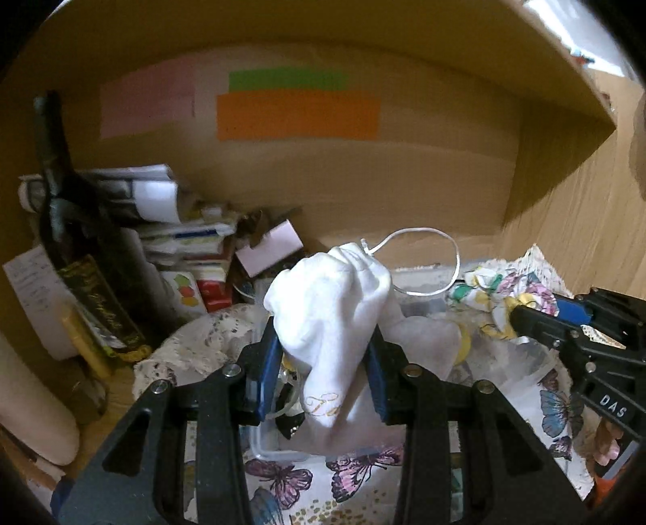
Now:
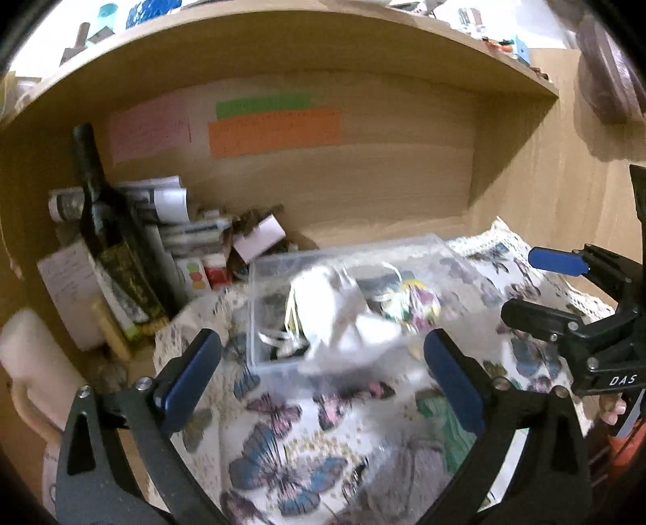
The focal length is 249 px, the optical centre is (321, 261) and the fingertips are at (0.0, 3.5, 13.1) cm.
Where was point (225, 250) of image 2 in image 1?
[225, 263]
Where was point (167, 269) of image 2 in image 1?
[149, 282]
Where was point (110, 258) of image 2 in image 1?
[73, 275]
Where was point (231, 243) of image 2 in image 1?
[234, 252]
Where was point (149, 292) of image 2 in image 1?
[124, 317]
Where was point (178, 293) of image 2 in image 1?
[163, 309]
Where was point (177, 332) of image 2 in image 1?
[161, 362]
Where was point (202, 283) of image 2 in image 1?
[194, 300]
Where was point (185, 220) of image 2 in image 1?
[175, 221]
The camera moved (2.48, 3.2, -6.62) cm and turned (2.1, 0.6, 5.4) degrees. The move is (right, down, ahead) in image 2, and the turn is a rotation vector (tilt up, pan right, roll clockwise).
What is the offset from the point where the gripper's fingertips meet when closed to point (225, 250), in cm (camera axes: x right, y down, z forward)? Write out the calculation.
Same point in image 1: (225, 263)
Lens distortion: small
Without the rotation = (225, 263) rotated by (-2.1, -0.6, -5.4) degrees = (223, 281)
Shift in y = 281 - 250 = 31 px
Pixels from centre = 281 - 261 = 20 px
Depth = (focal length * move down - pixels from centre * move ahead) / shift = (249 * 3.2 - 20 * (-6.62)) / 31 = (796.8 - (-132.4)) / 31 = 929.2 / 31 = 30.0 cm
Right of the camera ~ -12.2 cm
Down from the camera ~ -1.4 cm
Offset = (right, down, depth) - fingertips = (-12.2, -1.4, 30.0) - (0.0, 3.5, 13.1) = (-12.2, -4.9, 16.9) cm
If I closed now, would that point be between the fingertips? no
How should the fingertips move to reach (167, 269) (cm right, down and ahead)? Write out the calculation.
Same point in image 1: (149, 282)
Lens distortion: too large to triangulate
Depth by eye ~ 25.0 cm
Right of the camera ~ -18.0 cm
Down from the camera ~ 1.0 cm
Offset = (right, down, depth) - fingertips = (-18.0, 1.0, 25.0) - (0.0, 3.5, 13.1) = (-18.0, -2.5, 11.9) cm
If I closed now, would that point be between the fingertips? no
